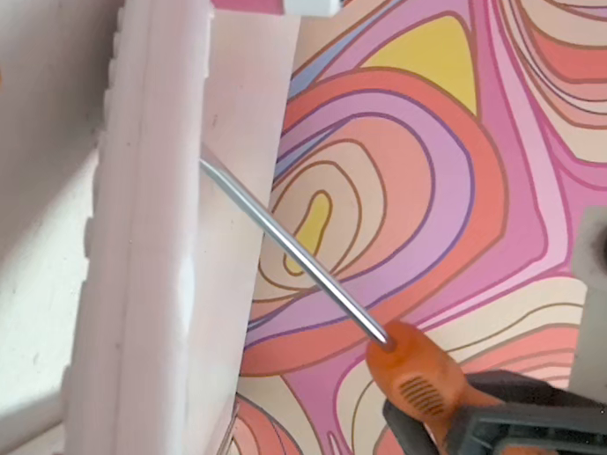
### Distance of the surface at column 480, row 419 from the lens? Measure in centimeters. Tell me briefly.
Looks like 20.5 cm.

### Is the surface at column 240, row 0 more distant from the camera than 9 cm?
Yes

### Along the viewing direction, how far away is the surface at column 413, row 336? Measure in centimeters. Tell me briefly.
It's roughly 20.5 cm from the lens.

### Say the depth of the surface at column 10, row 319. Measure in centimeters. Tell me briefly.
Looks like 12.7 cm.

